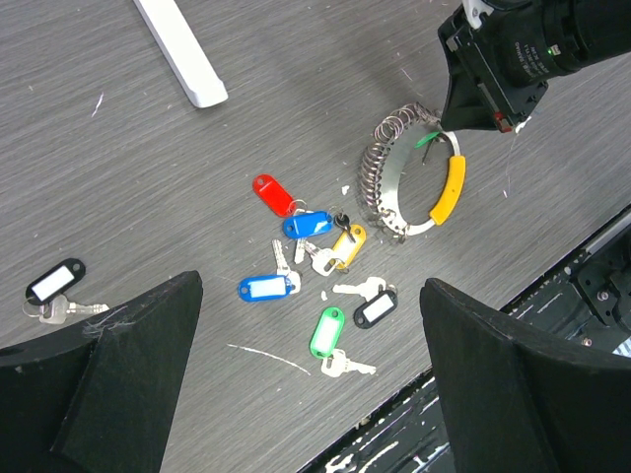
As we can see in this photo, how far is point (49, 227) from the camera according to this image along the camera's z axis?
1.057ft

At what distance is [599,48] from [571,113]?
0.27 metres

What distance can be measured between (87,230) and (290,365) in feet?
0.69

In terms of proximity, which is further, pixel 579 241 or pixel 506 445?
pixel 579 241

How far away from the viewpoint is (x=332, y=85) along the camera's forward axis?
39.8cm

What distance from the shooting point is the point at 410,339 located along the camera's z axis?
0.38 m

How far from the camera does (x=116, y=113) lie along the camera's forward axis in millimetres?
348

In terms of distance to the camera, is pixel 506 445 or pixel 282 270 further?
pixel 282 270

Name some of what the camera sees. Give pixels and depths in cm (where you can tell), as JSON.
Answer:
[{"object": "keyring", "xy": [376, 169]}, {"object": "loose keys", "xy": [306, 225], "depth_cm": 36.2}, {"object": "table", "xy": [118, 177], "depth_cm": 34.0}]

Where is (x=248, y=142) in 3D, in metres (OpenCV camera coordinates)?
(-0.064, -0.092, 0.370)

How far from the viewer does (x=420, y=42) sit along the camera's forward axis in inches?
16.93

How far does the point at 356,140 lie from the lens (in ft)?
1.29

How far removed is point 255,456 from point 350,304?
0.508ft

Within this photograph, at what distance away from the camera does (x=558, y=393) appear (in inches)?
2.57

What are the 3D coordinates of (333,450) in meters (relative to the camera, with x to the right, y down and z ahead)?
(0.016, 0.191, 0.345)

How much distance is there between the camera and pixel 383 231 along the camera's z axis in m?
0.39

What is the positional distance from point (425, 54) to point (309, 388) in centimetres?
37.3

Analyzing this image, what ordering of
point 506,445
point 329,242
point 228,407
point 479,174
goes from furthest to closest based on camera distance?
point 479,174 > point 329,242 > point 228,407 > point 506,445
